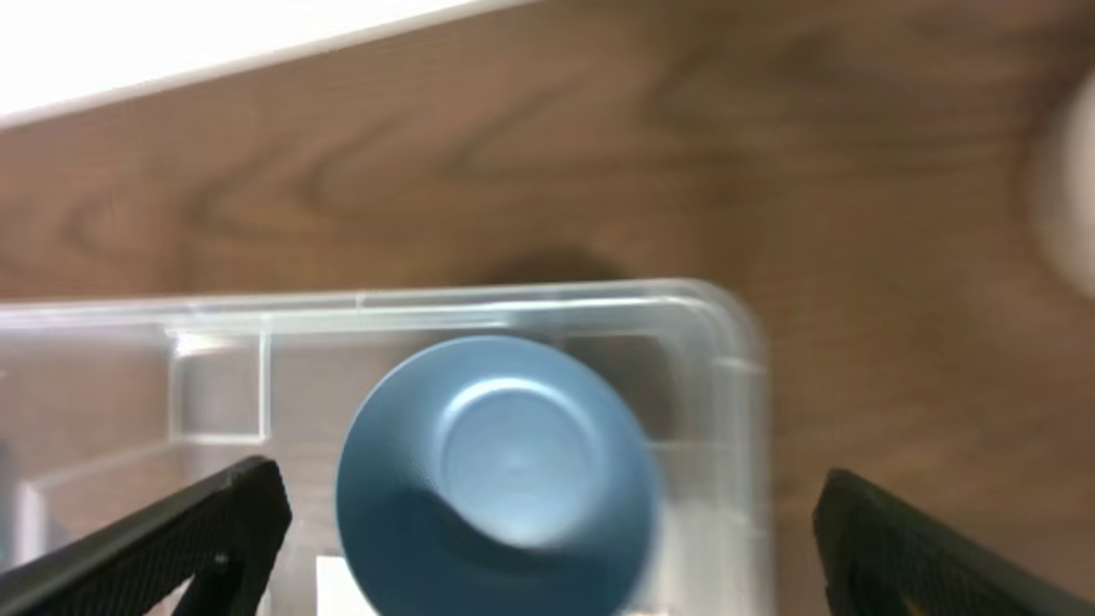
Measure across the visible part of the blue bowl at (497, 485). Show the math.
Physical size: about 16.8 cm
Edge pixels: (337, 475), (656, 475)
Apparent size = 656 - 337 = 319 px
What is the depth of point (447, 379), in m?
0.317
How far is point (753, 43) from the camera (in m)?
0.341
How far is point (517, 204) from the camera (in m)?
0.362
